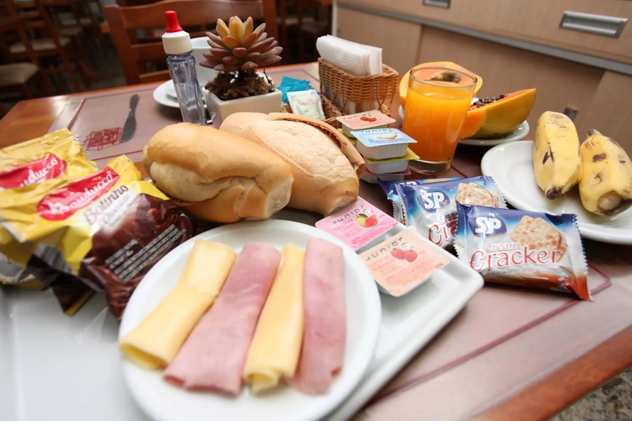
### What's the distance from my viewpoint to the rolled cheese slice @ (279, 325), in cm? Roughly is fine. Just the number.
25

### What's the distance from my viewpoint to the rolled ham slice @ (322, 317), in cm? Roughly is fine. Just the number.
25

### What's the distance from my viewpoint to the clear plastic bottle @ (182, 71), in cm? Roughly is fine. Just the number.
44

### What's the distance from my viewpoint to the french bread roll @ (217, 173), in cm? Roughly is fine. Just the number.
31

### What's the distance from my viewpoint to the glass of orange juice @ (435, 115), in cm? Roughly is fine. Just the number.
42

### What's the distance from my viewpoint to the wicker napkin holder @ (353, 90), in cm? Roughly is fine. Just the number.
47

